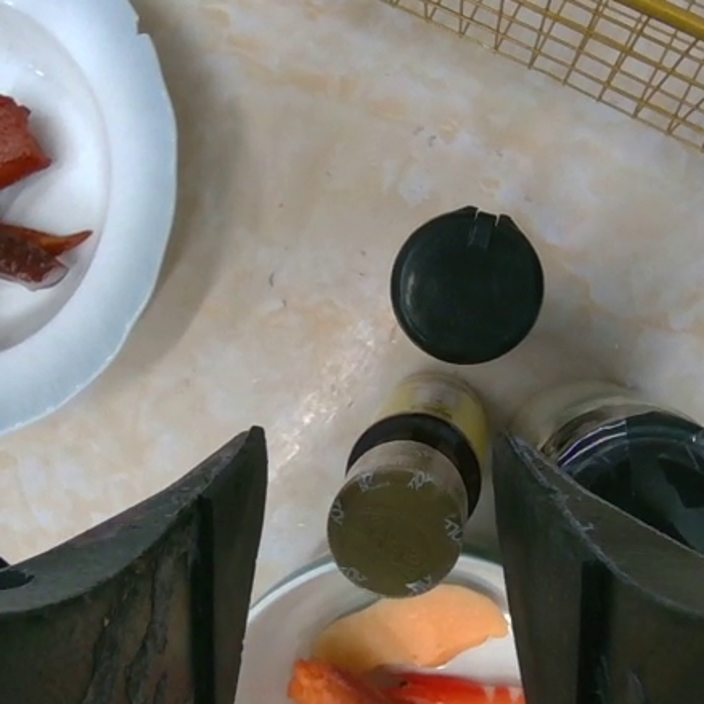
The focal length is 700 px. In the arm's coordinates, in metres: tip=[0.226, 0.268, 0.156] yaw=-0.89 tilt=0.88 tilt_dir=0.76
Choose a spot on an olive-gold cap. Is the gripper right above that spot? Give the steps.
Olive-gold cap: at (399, 518)
Going straight down, the gripper lands at: (380, 443)
Offset right in the image ≈ 0.006 m
Offset up in the image ≈ -0.014 m
Image right, in the arm's axes = (cos(yaw), sin(yaw)) = (cos(-0.89), sin(-0.89)) = (0.629, -0.777)
Image up, in the arm's axes = (-sin(yaw), cos(yaw)) = (0.777, 0.629)
Move = offset right × image right + offset up × image up = 0.006 × (0.629, -0.777) + (-0.014) × (0.777, 0.629) = (-0.007, -0.013) m
New position = tip + move = (0.226, 0.268) + (-0.007, -0.013) = (0.219, 0.255) m
Distance to move = √((-0.007)² + (-0.013)²) = 0.015 m
Lined up (within 0.02 m)? 0.015 < 0.02, so yes
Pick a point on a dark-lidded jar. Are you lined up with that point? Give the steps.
Dark-lidded jar: at (664, 481)
Going straight down, the gripper lands at: (380, 443)
Offset right in the image ≈ 0.069 m
Offset up in the image ≈ -0.012 m
Image right, in the arm's axes = (cos(yaw), sin(yaw)) = (cos(-0.89), sin(-0.89)) = (0.629, -0.777)
Image up, in the arm's axes = (-sin(yaw), cos(yaw)) = (0.777, 0.629)
Move = offset right × image right + offset up × image up = 0.069 × (0.629, -0.777) + (-0.012) × (0.777, 0.629) = (0.034, -0.061) m
New position = tip + move = (0.226, 0.268) + (0.034, -0.061) = (0.260, 0.207) m
Distance to move = √(0.034² + (-0.061)²) = 0.070 m
Lined up (within 0.02 m)? 0.070 ≥ 0.02, so no
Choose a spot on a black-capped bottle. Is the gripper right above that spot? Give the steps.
Black-capped bottle: at (466, 283)
Going straight down, the gripper lands at: (380, 443)
Offset right in the image ≈ 0.019 m
Offset up in the image ≈ 0.038 m
Image right, in the arm's axes = (cos(yaw), sin(yaw)) = (cos(-0.89), sin(-0.89)) = (0.629, -0.777)
Image up, in the arm's axes = (-sin(yaw), cos(yaw)) = (0.777, 0.629)
Move = offset right × image right + offset up × image up = 0.019 × (0.629, -0.777) + 0.038 × (0.777, 0.629) = (0.041, 0.009) m
New position = tip + move = (0.226, 0.268) + (0.041, 0.009) = (0.267, 0.277) m
Distance to move = √(0.041² + 0.009²) = 0.042 m
Lined up (within 0.02 m)? 0.042 ≥ 0.02, so no
